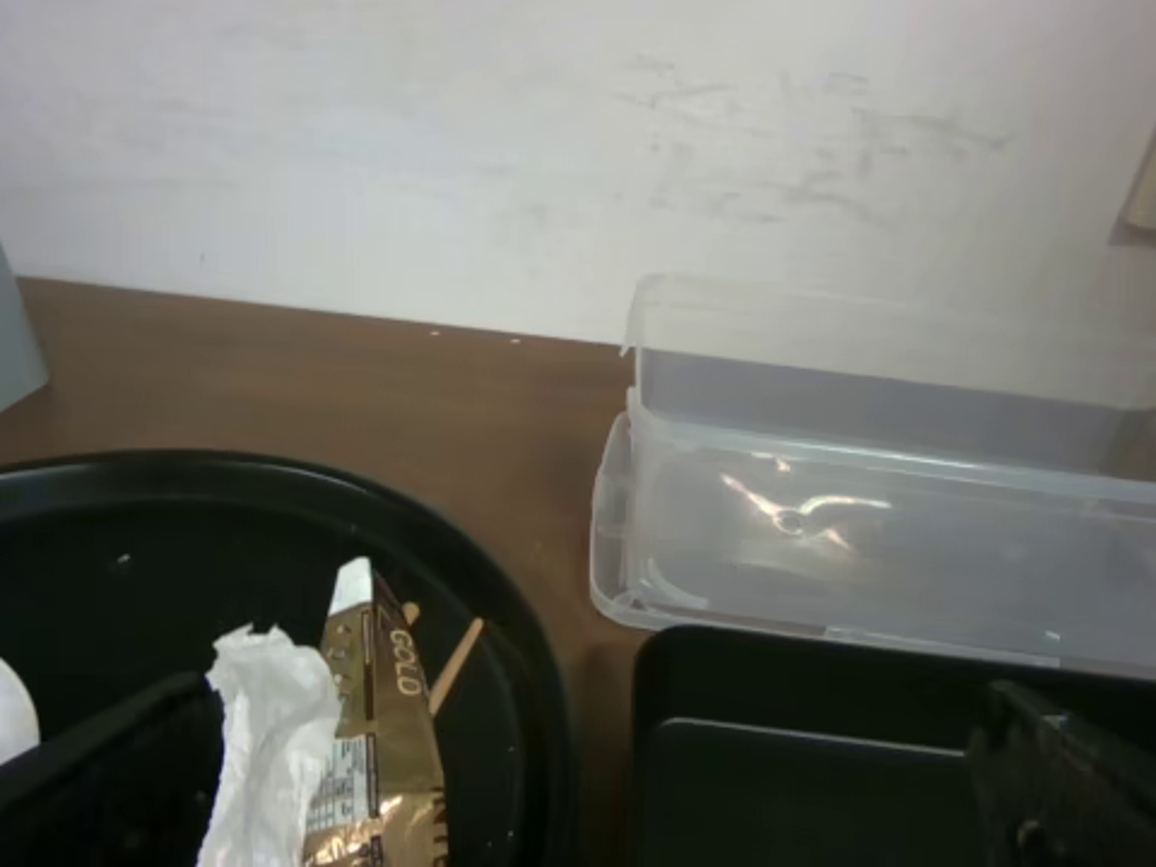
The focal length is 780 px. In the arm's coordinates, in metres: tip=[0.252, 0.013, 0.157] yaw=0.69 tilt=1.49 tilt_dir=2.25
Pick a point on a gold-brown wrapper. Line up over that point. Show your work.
Gold-brown wrapper: pixel (381, 805)
Spot straight below the gripper: below the picture
Offset right in the picture ≈ -0.048 m
Offset up in the picture ≈ 0.074 m
Picture right, in the arm's axes = (cos(yaw), sin(yaw)) = (cos(0.69), sin(0.69)) = (0.771, 0.637)
Picture up, in the arm's axes = (-sin(yaw), cos(yaw)) = (-0.637, 0.771)
Move = offset right · picture right + offset up · picture up = -0.048 · (0.771, 0.637) + 0.074 · (-0.637, 0.771) = (-0.084, 0.026) m
Goal = tip + move = (0.252, 0.013) + (-0.084, 0.026) = (0.168, 0.039) m
Distance to move = √((-0.084)² + 0.026²) = 0.088 m
Lined up to begin with (within 0.02 m)? 0.088 ≥ 0.02, so no
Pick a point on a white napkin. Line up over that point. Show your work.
White napkin: pixel (268, 675)
Spot straight below the gripper: below the picture
Offset right in the picture ≈ -0.083 m
Offset up in the picture ≈ 0.093 m
Picture right, in the arm's axes = (cos(yaw), sin(yaw)) = (cos(0.69), sin(0.69)) = (0.771, 0.637)
Picture up, in the arm's axes = (-sin(yaw), cos(yaw)) = (-0.637, 0.771)
Move = offset right · picture right + offset up · picture up = -0.083 · (0.771, 0.637) + 0.093 · (-0.637, 0.771) = (-0.123, 0.019) m
Goal = tip + move = (0.252, 0.013) + (-0.123, 0.019) = (0.129, 0.032) m
Distance to move = √((-0.123)² + 0.019²) = 0.124 m
Lined up to begin with (within 0.02 m)? 0.124 ≥ 0.02, so no
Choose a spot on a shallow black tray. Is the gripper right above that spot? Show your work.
Shallow black tray: pixel (92, 562)
Spot straight below the gripper: below the picture
Offset right in the picture ≈ -0.213 m
Offset up in the picture ≈ 0.211 m
Picture right, in the arm's axes = (cos(yaw), sin(yaw)) = (cos(0.69), sin(0.69)) = (0.771, 0.637)
Picture up, in the arm's axes = (-sin(yaw), cos(yaw)) = (-0.637, 0.771)
Move = offset right · picture right + offset up · picture up = -0.213 · (0.771, 0.637) + 0.211 · (-0.637, 0.771) = (-0.299, 0.027) m
Goal = tip + move = (0.252, 0.013) + (-0.299, 0.027) = (-0.047, 0.040) m
Distance to move = √((-0.299)² + 0.027²) = 0.300 m
Lined up (within 0.02 m)? 0.300 ≥ 0.02, so no
